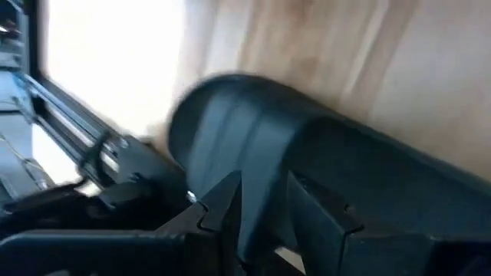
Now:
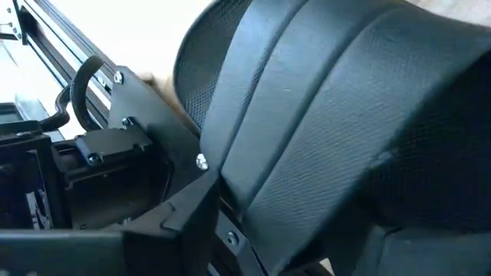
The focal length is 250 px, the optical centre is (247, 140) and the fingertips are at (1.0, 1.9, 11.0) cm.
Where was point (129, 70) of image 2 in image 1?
[133, 138]
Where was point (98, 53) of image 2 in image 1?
[106, 127]
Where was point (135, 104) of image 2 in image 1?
[138, 162]
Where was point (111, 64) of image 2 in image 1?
[118, 135]
